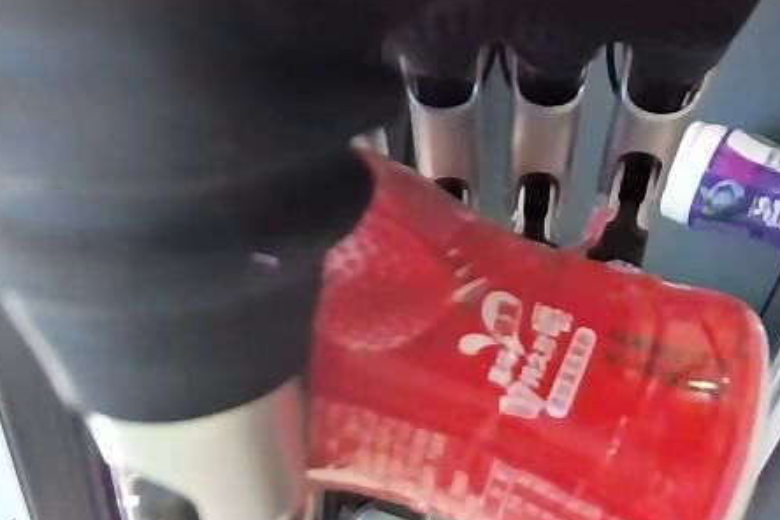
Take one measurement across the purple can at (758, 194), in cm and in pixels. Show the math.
Actual size ≈ 6.2 cm
Edges: (747, 233), (773, 146)
Size in the image = √((773 − 747)² + (233 − 146)²) = 91 px
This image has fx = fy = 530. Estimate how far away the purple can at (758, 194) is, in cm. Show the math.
Distance from the camera = focal length × actual size ÷ size in the image = 530 × 6.2 ÷ 91 = 36.1 cm
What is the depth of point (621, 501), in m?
0.093
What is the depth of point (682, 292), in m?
0.095
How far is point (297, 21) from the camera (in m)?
0.047
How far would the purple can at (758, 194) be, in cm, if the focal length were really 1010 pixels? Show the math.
Distance from the camera = focal length × actual size ÷ size in the image = 1010 × 6.2 ÷ 91 = 68.8 cm
